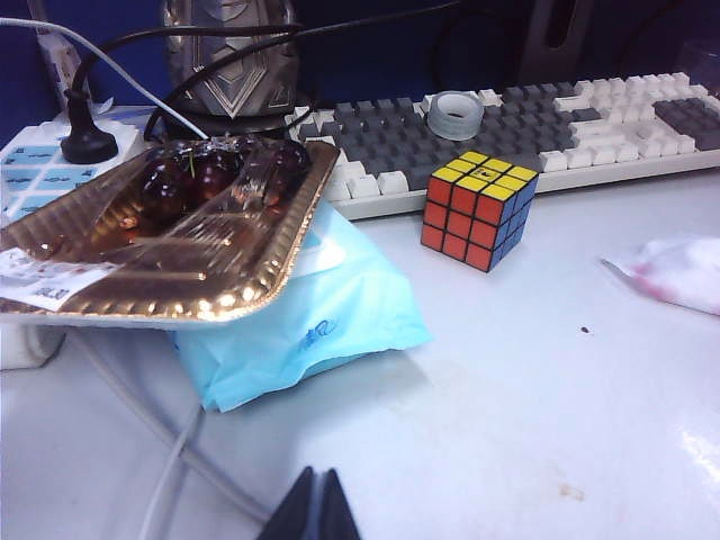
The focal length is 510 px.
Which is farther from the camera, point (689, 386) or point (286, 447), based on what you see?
point (689, 386)

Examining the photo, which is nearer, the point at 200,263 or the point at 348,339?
the point at 200,263

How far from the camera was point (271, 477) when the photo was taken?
0.229m

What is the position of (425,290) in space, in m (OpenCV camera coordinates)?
(0.037, 0.013, 0.334)

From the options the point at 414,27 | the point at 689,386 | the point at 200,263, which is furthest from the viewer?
the point at 414,27

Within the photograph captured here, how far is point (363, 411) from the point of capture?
258mm

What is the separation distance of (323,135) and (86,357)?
25.4 centimetres

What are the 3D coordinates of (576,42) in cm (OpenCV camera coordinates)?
(22.1, -24.5, 54.8)

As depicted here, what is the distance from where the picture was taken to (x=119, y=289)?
192 mm

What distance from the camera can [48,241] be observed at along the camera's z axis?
0.807ft

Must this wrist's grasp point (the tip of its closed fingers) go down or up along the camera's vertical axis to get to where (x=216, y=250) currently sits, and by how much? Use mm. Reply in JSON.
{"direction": "up", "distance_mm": 47}

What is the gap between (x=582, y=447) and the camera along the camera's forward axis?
9.60 inches

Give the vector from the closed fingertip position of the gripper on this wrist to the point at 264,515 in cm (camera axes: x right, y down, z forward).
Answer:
(-3.5, 6.5, 12.0)

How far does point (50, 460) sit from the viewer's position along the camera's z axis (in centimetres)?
23.4

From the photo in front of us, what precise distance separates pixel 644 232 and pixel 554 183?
0.254 ft

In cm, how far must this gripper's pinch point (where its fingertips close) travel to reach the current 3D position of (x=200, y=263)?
13.6

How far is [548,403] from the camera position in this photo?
0.264m

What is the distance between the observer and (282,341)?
23.5 cm

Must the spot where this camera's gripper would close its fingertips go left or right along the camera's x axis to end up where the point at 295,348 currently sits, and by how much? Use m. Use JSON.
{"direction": "left", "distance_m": 0.025}

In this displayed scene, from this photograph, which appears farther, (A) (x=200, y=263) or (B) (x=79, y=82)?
(B) (x=79, y=82)

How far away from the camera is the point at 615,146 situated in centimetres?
43.7

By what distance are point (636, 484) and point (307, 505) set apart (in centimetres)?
20.0

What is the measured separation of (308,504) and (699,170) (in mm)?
522

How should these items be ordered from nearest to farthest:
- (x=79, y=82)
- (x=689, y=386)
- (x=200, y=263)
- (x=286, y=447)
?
(x=200, y=263) < (x=286, y=447) < (x=689, y=386) < (x=79, y=82)

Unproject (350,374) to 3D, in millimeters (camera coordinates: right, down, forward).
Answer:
(-10, 56, 277)

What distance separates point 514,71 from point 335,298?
0.452 metres

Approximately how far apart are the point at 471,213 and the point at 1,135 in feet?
1.376
